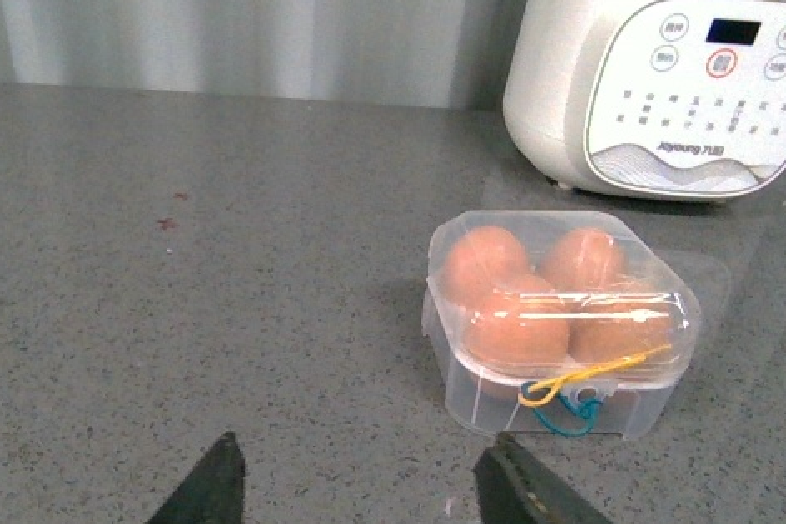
- the egg seen at [487, 255] left/right of gripper: right
- the white kitchen appliance forward separation from fingertips along the approach axis: 14.9 in
- fingertips to the egg seen at [487, 255] along approach axis: 7.3 in
